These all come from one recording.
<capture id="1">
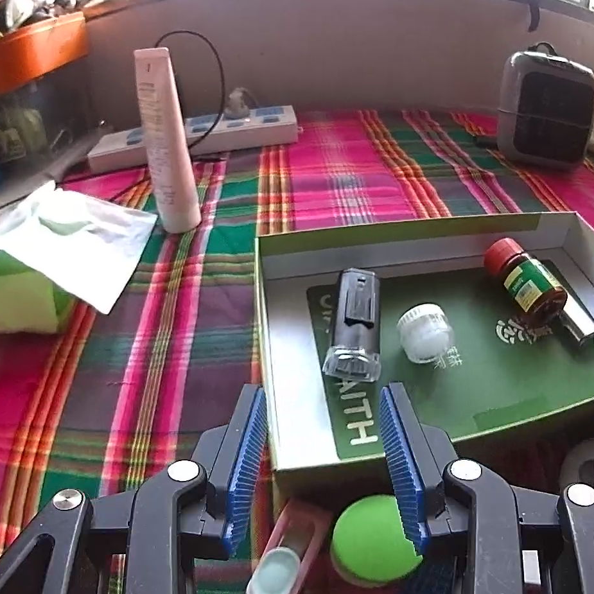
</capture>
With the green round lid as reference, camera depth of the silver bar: farther.
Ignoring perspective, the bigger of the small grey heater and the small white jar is the small grey heater.
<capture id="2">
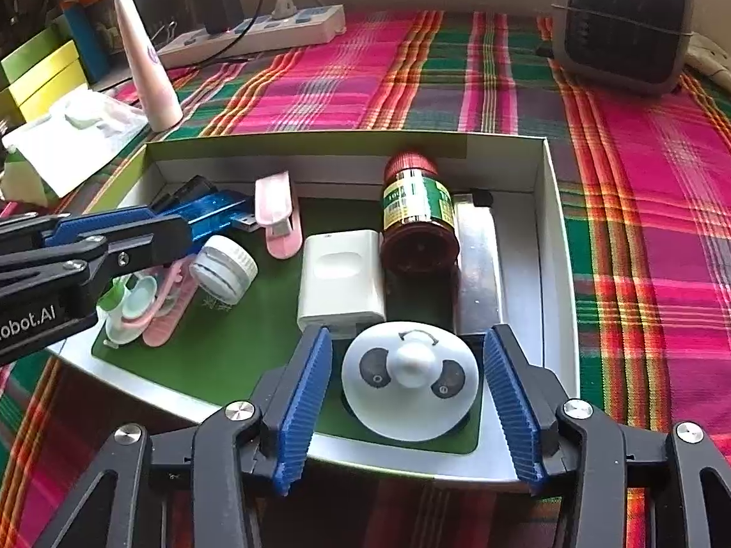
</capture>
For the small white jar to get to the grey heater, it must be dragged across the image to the right.
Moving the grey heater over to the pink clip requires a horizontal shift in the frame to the left.
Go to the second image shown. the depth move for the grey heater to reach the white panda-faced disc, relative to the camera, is closer
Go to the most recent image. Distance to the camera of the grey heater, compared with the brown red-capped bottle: farther.
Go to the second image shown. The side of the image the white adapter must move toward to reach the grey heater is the right.
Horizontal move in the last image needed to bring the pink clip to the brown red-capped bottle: right.
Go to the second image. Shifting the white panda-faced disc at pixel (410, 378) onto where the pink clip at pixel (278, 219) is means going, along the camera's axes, 5.6 centimetres left, 5.2 centimetres up and 4.8 centimetres forward.
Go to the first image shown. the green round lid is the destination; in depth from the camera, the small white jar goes closer
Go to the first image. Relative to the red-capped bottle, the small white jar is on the left in the image.
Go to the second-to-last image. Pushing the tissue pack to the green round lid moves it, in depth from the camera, closer
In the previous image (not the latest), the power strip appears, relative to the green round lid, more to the left.
